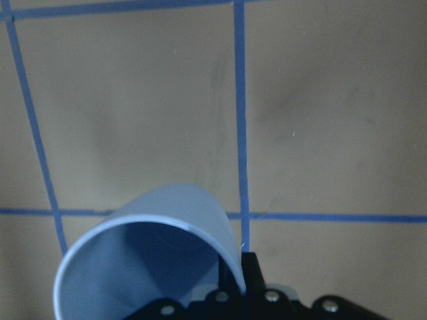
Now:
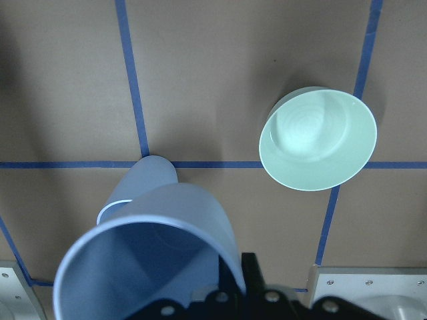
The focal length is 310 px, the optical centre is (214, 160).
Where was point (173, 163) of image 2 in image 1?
out of view
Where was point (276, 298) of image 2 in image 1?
on the gripper
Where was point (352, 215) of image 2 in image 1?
out of view
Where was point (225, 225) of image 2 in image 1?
moved
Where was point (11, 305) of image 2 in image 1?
out of view
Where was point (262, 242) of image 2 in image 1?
out of view
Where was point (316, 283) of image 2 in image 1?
out of view
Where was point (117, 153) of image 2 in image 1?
out of view
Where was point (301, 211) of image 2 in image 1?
out of view
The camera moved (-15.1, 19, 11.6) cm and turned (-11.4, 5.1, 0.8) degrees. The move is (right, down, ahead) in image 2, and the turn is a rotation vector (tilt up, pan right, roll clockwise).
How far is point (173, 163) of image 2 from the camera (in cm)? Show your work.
Match in image 1: out of view, so can't triangulate
Depth by eye: about 39.2 cm
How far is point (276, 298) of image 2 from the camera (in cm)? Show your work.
Match in image 1: it moves with the camera, so can't triangulate
Depth by eye: about 11.1 cm
